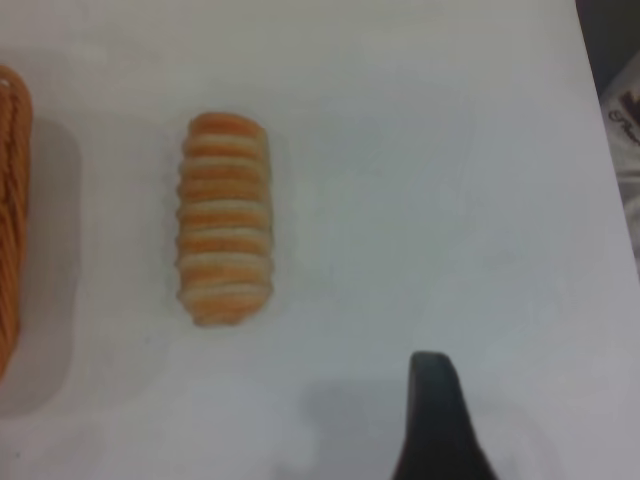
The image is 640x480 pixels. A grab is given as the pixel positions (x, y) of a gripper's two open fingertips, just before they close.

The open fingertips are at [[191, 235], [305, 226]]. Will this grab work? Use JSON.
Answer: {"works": false, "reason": "finger_hits_object"}

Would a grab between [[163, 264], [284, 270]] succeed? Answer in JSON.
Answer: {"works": true}

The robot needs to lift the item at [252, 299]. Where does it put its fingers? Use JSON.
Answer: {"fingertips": [[162, 221], [286, 222]]}

